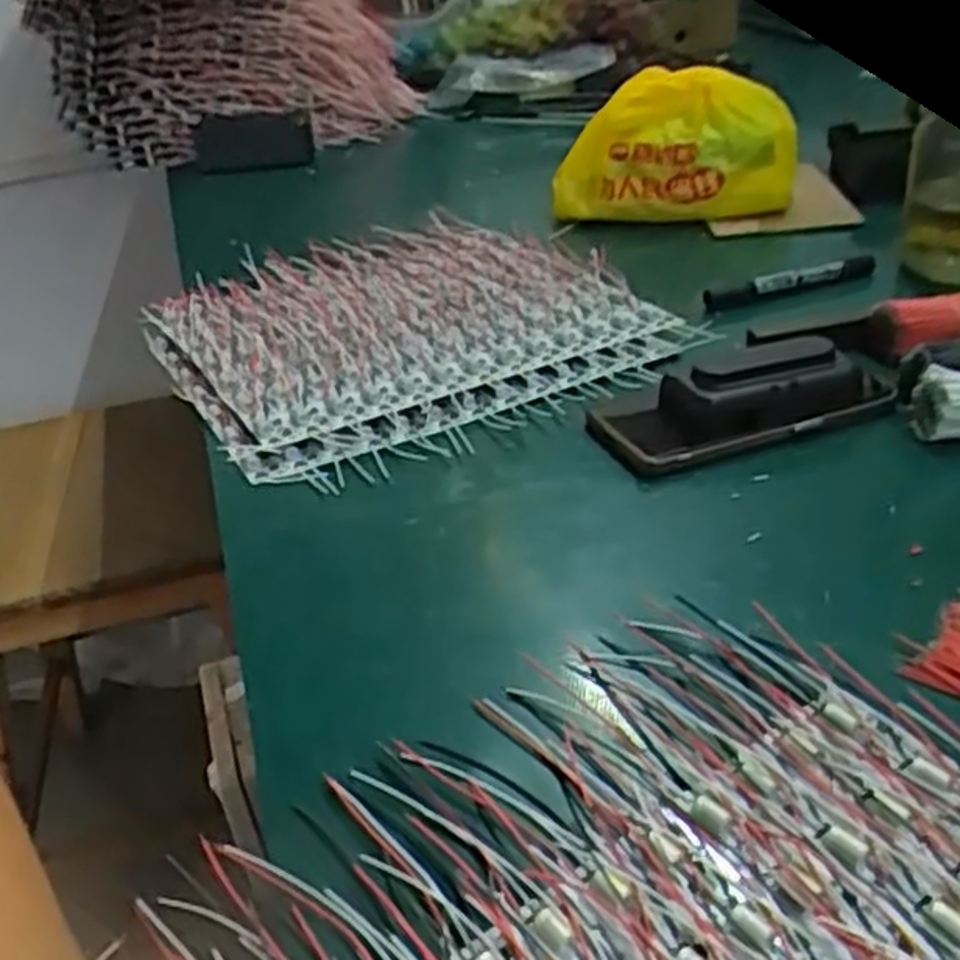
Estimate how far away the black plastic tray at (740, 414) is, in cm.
55.4
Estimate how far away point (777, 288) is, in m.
0.712
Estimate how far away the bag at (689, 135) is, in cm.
85.3
